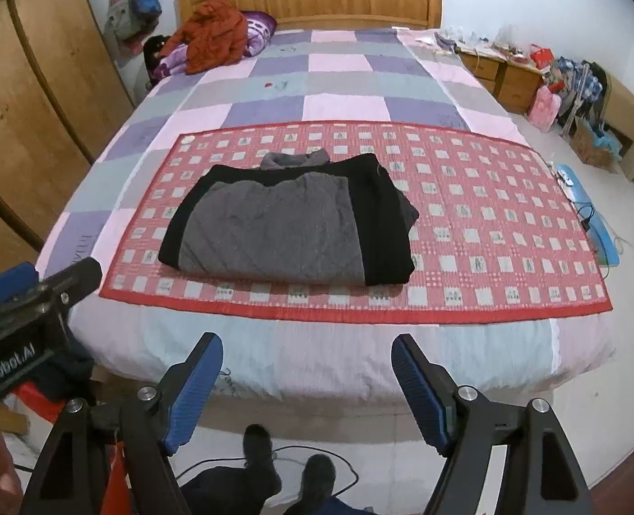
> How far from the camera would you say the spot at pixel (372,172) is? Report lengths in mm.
578 millimeters.
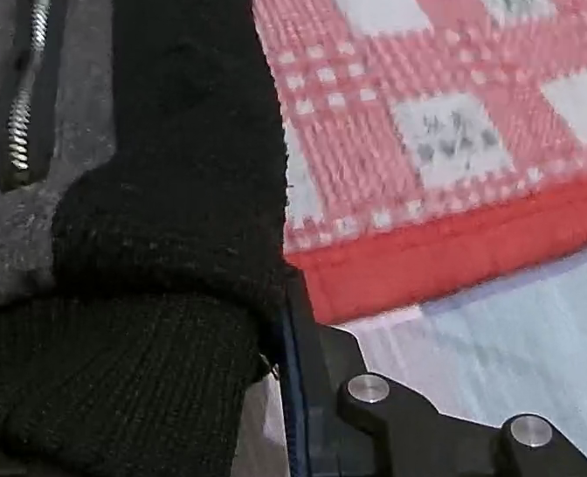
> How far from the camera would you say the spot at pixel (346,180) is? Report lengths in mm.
194 millimeters.
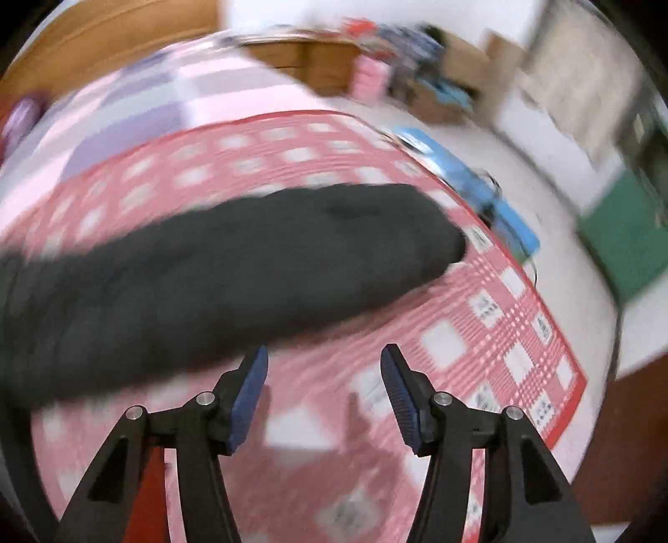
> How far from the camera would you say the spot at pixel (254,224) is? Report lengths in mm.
191 millimeters.
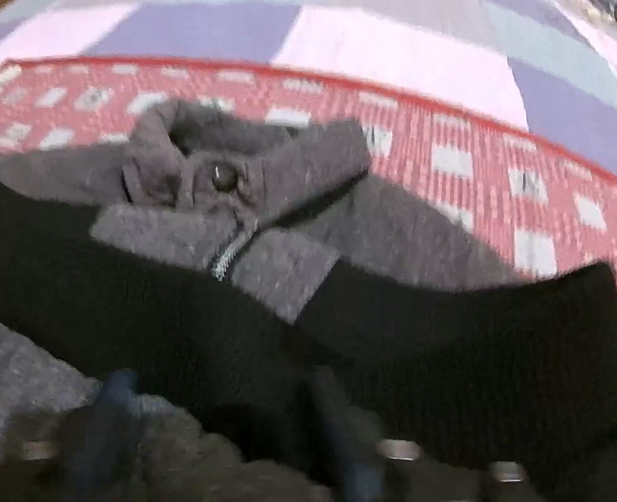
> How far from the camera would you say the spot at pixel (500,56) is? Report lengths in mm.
491 millimeters.
